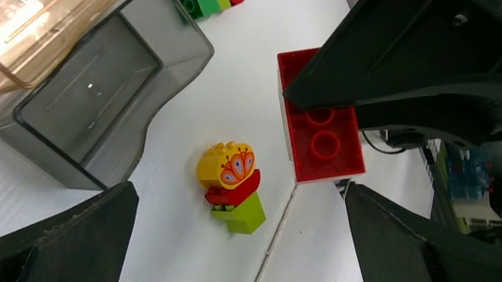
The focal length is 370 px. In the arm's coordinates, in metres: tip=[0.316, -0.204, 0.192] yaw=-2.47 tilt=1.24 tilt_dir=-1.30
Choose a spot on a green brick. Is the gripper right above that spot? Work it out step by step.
Green brick: at (199, 0)
Where the gripper would land: (54, 202)
Error right in the picture: about 0.107 m
Error up in the picture: about 0.201 m
Picture right, in the arm's axes = (cos(yaw), sin(yaw)) = (cos(-2.47), sin(-2.47)) = (-0.783, -0.622)
Picture up, in the arm's axes = (-sin(yaw), cos(yaw)) = (0.622, -0.783)
Move = error right * picture right + error up * picture up = 0.107 * (-0.783, -0.622) + 0.201 * (0.622, -0.783) = (0.041, -0.224) m
Goal = tip + move = (0.316, -0.204) + (0.041, -0.224) = (0.357, -0.428) m
Distance to move = sqrt(0.041^2 + (-0.224)^2) = 0.228 m
Lined up (within 0.02 m)? 0.228 >= 0.02, so no
